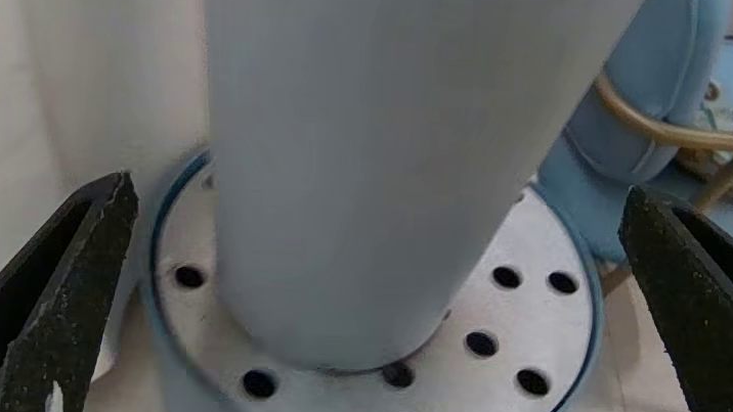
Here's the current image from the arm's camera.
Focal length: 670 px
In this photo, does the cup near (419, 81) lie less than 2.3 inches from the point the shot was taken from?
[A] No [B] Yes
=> [A] No
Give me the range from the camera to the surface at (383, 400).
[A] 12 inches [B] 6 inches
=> [B] 6 inches
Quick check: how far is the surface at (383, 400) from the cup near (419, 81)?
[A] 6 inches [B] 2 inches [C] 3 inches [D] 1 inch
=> [C] 3 inches
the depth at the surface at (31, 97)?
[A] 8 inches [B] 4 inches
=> [B] 4 inches
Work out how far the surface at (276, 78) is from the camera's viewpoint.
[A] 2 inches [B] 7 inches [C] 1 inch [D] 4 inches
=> [D] 4 inches
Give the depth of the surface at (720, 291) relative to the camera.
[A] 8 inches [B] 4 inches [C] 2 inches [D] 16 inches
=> [B] 4 inches
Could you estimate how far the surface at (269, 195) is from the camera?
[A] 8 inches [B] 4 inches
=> [B] 4 inches
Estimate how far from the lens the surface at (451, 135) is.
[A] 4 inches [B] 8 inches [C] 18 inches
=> [A] 4 inches
